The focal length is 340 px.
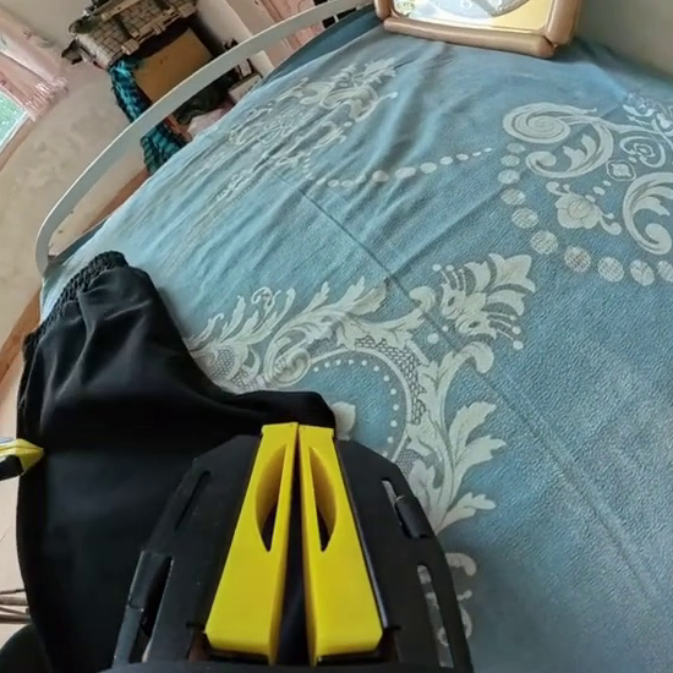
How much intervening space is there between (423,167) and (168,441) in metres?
0.36

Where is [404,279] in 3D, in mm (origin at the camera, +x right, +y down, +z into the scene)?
(54, -47, 281)

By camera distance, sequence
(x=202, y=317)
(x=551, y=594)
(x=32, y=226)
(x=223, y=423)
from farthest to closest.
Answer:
1. (x=32, y=226)
2. (x=202, y=317)
3. (x=223, y=423)
4. (x=551, y=594)

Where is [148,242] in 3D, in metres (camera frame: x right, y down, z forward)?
(-0.299, -0.170, 0.520)

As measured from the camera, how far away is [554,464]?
0.17 meters

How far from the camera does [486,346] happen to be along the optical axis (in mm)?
227

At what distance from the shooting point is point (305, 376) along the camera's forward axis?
0.27m

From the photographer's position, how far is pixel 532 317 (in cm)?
22.5

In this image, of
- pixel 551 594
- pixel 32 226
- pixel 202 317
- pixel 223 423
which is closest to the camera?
pixel 551 594

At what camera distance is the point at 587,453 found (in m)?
0.17

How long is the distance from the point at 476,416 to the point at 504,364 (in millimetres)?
41

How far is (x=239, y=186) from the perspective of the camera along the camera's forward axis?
1.589 ft

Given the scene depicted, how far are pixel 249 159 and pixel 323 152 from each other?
0.15 meters

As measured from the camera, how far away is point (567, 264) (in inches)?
9.27

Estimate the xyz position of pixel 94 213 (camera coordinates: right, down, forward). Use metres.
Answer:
(-2.201, -1.328, 2.772)

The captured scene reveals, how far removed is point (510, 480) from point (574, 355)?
0.308 ft

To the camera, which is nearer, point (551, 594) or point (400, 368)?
point (551, 594)

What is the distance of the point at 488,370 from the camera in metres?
0.22

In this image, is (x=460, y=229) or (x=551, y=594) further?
(x=460, y=229)

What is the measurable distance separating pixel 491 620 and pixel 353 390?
0.579 ft

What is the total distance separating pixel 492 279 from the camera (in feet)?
0.83

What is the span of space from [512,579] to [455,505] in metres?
0.06

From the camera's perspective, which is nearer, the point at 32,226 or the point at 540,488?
the point at 540,488
